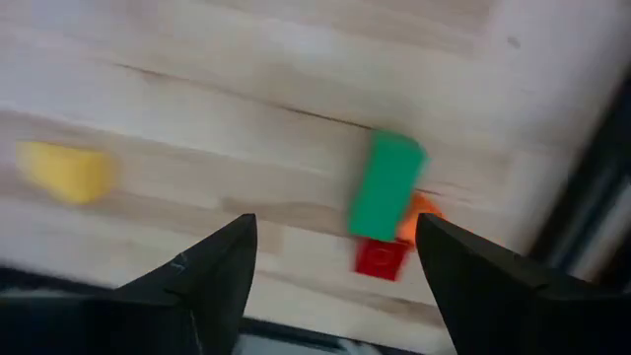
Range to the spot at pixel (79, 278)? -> 0.279 m
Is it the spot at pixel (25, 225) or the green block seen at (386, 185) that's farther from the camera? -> The spot at pixel (25, 225)
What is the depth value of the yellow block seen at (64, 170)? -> 0.211 m
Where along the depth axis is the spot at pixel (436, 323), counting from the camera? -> 0.262 m
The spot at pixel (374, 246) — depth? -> 0.211 m
